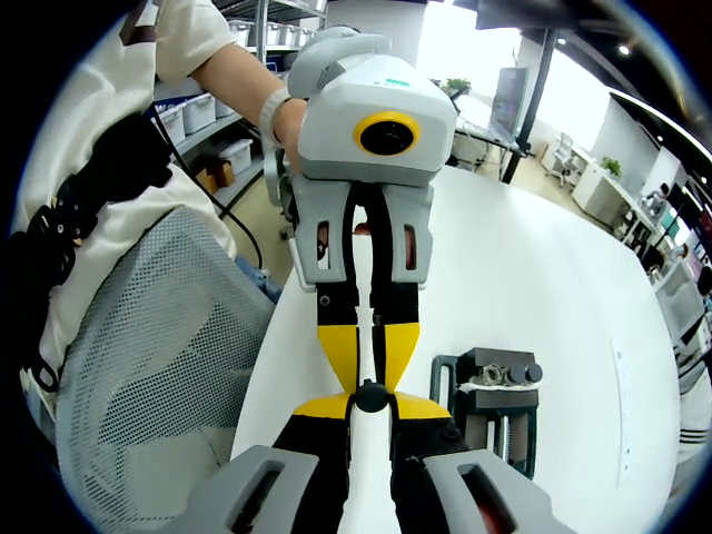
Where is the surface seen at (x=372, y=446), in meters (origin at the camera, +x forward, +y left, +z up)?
(0.181, -0.006, -0.155)

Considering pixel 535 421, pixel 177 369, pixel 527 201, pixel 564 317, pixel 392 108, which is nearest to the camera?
pixel 392 108

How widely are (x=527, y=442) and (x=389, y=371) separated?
8.75 inches

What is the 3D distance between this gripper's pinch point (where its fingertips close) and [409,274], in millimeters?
69

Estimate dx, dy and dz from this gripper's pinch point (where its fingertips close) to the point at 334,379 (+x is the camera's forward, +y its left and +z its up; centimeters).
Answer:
(9.4, 3.6, -3.7)

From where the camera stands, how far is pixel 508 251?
1.163ft

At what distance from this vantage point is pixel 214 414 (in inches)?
7.45

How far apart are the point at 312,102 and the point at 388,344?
12.3cm

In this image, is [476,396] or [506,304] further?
[506,304]

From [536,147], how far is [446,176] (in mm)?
4675

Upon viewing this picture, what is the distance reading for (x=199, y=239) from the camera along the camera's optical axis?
0.583 ft

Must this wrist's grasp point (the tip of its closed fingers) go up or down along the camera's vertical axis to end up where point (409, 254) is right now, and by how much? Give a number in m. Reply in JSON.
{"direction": "up", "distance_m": 0.077}

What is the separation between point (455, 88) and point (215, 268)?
123.71 inches

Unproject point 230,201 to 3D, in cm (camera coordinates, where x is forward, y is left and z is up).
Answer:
(153.1, 104.7, 61.6)

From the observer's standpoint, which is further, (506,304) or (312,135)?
(506,304)

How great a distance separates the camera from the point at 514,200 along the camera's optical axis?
1.556 feet

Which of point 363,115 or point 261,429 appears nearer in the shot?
point 363,115

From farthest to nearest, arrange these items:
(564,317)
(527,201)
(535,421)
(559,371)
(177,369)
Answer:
(527,201)
(564,317)
(559,371)
(535,421)
(177,369)

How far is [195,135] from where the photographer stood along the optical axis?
86.9 cm

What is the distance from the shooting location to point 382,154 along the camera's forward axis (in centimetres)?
9.6

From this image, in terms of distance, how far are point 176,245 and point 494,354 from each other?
31.7cm

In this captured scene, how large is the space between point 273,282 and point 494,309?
333mm

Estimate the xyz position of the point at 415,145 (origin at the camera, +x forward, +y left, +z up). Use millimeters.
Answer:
(93, -23, 63)

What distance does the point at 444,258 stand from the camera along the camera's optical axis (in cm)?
33.0

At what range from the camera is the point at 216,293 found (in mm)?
205

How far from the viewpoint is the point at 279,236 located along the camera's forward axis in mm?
1382

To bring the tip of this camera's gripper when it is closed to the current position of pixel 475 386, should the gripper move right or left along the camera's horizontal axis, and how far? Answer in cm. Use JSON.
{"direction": "right", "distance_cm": 9.4}
